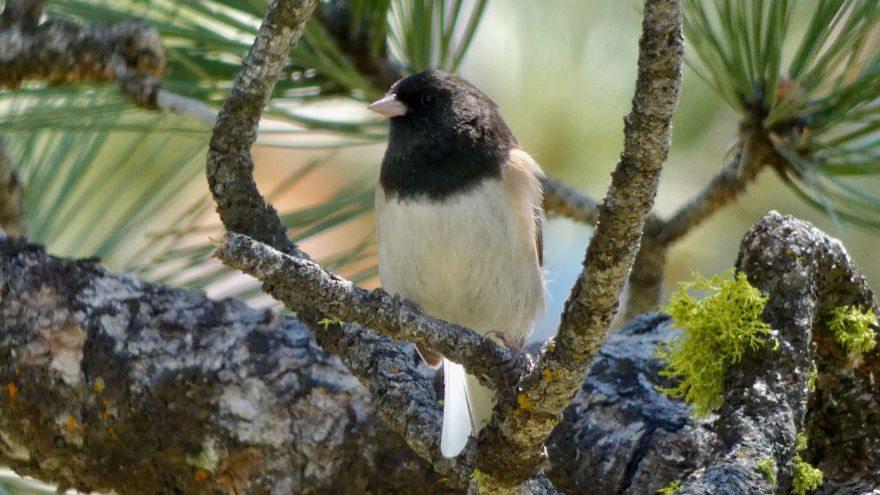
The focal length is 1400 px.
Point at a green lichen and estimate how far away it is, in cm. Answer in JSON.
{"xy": [710, 335], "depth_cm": 48.5}
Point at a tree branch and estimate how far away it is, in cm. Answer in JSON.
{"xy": [698, 214], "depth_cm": 54.8}
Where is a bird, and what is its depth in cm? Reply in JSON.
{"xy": [458, 228], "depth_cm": 54.9}
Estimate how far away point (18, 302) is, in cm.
49.8
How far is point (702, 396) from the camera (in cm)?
48.2
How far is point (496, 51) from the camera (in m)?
0.663
